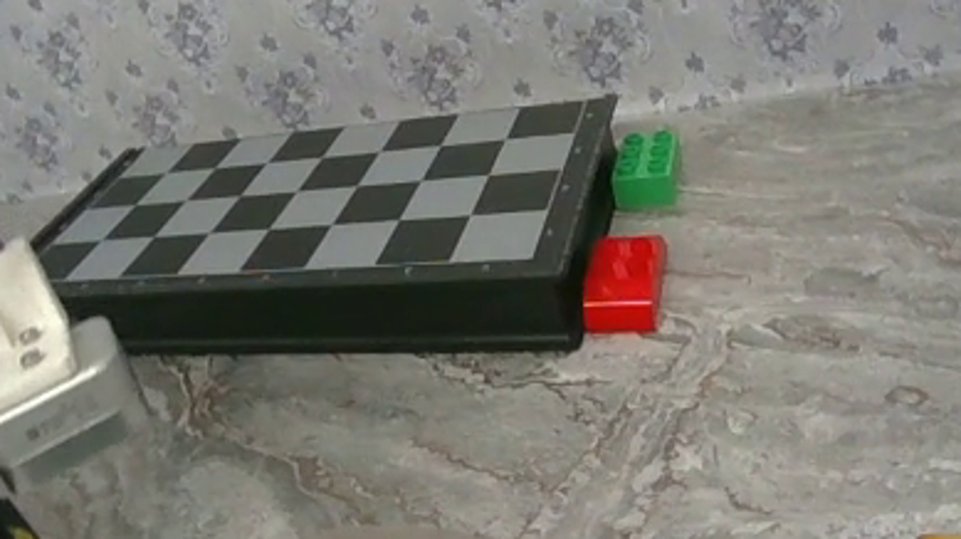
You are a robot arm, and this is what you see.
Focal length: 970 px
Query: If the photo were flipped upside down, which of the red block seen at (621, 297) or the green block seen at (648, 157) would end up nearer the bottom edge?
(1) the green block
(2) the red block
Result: 1
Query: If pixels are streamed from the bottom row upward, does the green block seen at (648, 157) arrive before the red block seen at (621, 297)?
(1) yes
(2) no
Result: 2
